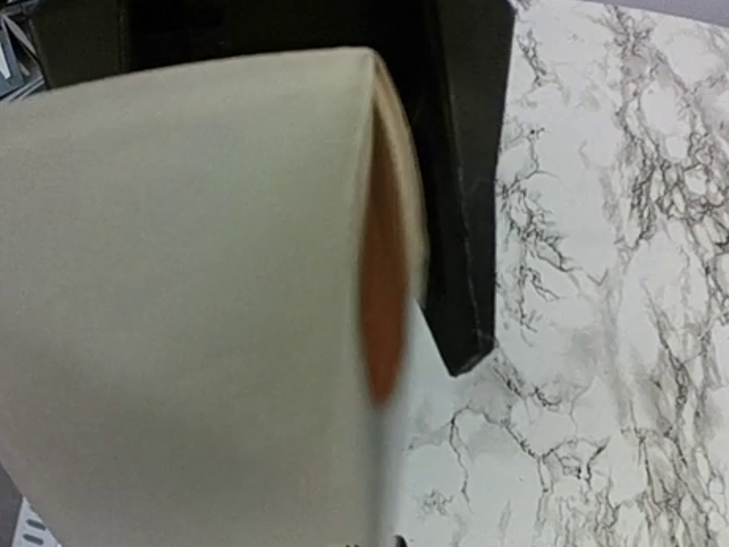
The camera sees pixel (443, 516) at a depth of 294 mm.
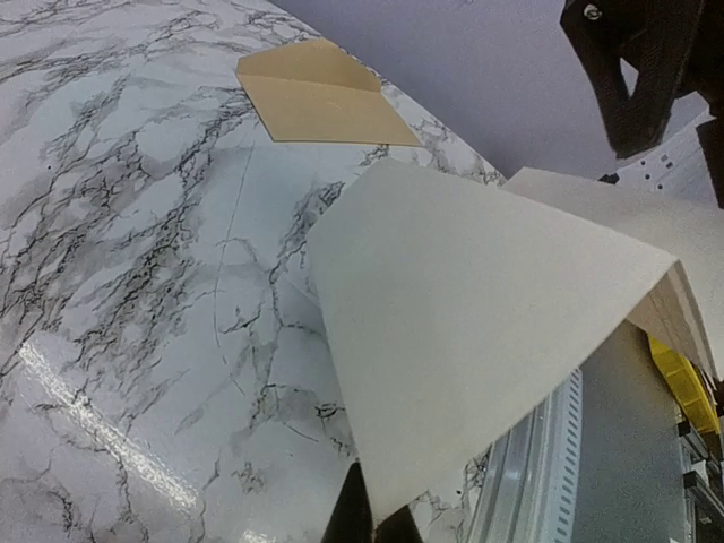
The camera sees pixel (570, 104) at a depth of 509 mm.
